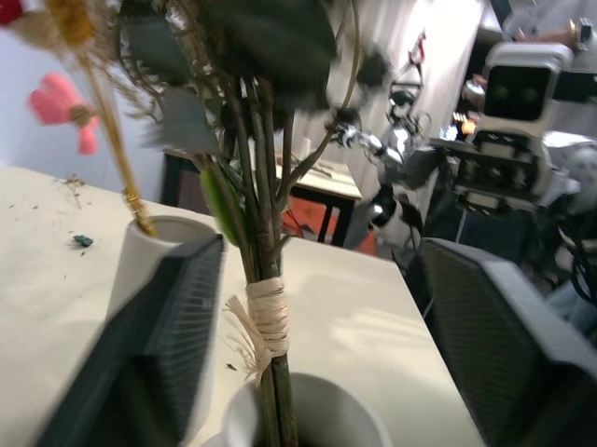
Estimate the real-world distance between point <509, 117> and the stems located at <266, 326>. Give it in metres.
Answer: 0.227
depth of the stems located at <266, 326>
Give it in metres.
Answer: 0.141
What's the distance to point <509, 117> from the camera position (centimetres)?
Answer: 25.4
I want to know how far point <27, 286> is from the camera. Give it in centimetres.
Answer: 35.6
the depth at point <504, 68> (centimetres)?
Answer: 24.3
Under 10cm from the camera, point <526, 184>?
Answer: no
